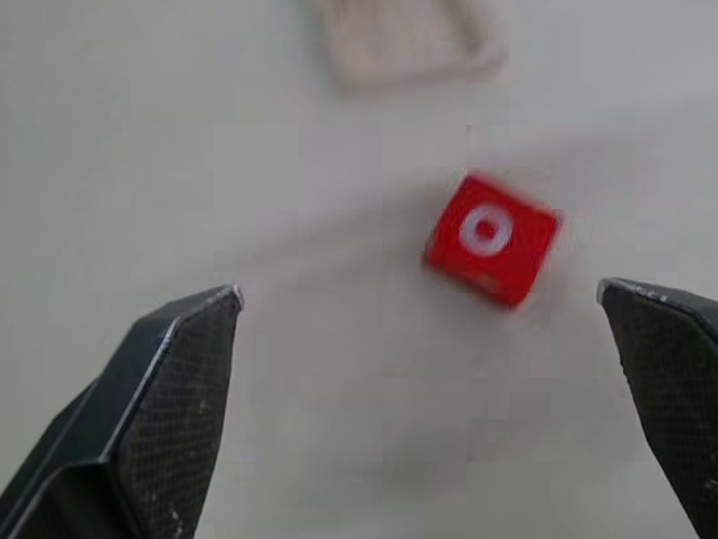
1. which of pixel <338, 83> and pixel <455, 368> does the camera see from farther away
Pixel <338, 83>, I'd say.
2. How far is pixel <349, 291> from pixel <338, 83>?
approx 7.7 cm
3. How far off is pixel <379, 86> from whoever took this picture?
About 17.6 cm from the camera.
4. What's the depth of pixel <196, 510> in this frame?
Maybe 7.4 cm.
